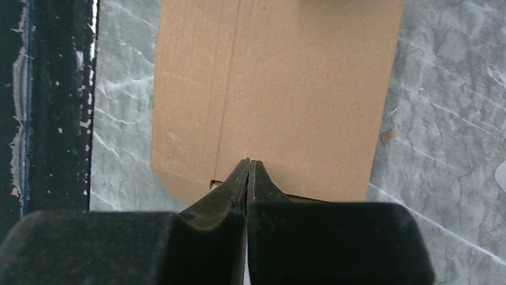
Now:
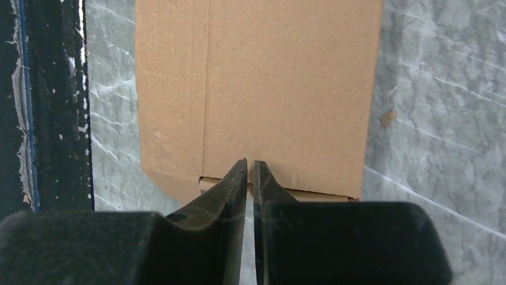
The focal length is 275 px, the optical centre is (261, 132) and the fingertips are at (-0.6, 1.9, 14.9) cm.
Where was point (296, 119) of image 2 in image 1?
[311, 131]
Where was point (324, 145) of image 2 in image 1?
[335, 157]
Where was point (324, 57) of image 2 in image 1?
[342, 77]
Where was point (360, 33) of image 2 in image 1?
[376, 58]
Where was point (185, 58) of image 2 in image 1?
[207, 63]
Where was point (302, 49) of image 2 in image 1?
[323, 67]
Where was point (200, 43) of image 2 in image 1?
[224, 50]
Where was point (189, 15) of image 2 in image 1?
[215, 23]
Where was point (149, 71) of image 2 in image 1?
[169, 72]
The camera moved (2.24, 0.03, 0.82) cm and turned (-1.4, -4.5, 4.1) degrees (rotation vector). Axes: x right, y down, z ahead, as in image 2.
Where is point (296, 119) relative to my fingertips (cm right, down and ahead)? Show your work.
Same point in image 1: (311, 131)
Lens distortion: small
With the camera's turn undone = (311, 131) rotated by (1.4, 4.5, -4.1) degrees = (333, 120)
Shift in x = 333 − 296 = 37 px
Pixels from centre = 333 − 261 = 72 px
Depth = (focal length × move right − pixels from centre × move ahead) / shift = (275 × 2.24 − 72 × 0.82) / 37 = (616 − 59.04) / 37 = 556.96 / 37 = 15.1 cm
Right of the camera = (x − centre x) × depth / focal length = (296 − 261) × 15.1 / 275 = 1.9 cm
Down from the camera = (y − centre y) × depth / focal length = (119 − 132) × 15.1 / 275 = -0.7 cm
Offset = (right, down, depth) − fingertips = (1.9, -0.7, 15.1) − (-0.6, 1.9, 14.9) = (2.5, -2.6, 0.2) cm
Would closing now pinch that exact spot? no
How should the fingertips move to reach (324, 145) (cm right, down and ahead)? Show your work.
Same point in image 1: (335, 157)
Lens distortion: small
With the camera's turn undone = (335, 157) rotated by (1.4, 4.5, -4.1) degrees = (360, 145)
Shift in x = 360 − 324 = 36 px
Pixels from centre = 360 − 261 = 99 px
Depth = (focal length × move right − pixels from centre × move ahead) / shift = (275 × 2.24 − 99 × 0.82) / 36 = (616 − 81.18) / 36 = 534.82 / 36 = 14.9 cm
Right of the camera = (x − centre x) × depth / focal length = (324 − 261) × 14.9 / 275 = 3.4 cm
Down from the camera = (y − centre y) × depth / focal length = (145 − 132) × 14.9 / 275 = 0.7 cm
Offset = (right, down, depth) − fingertips = (3.4, 0.7, 14.9) − (-0.6, 1.9, 14.9) = (4.0, -1.2, 0.0) cm
Would closing now pinch that exact spot? maybe
